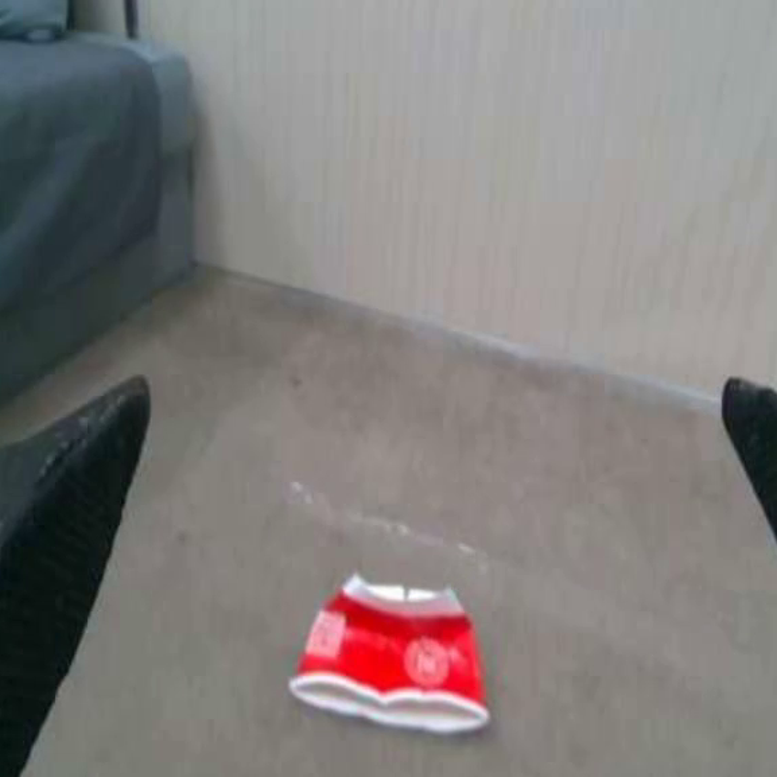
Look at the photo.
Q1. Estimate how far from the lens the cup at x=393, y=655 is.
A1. 58.5 cm or so.

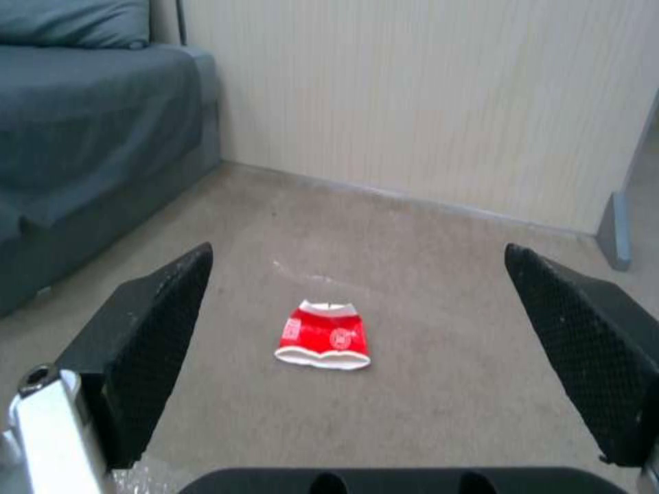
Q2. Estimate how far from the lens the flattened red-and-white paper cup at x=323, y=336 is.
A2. 62.3 cm or so.

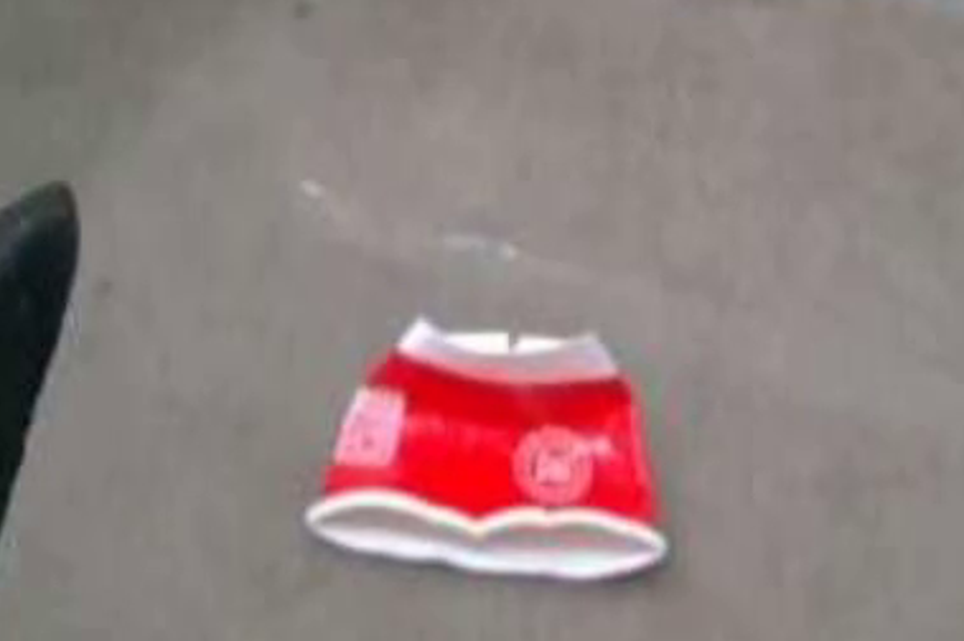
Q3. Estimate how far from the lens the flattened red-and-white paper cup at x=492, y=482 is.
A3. 60.3 cm or so.

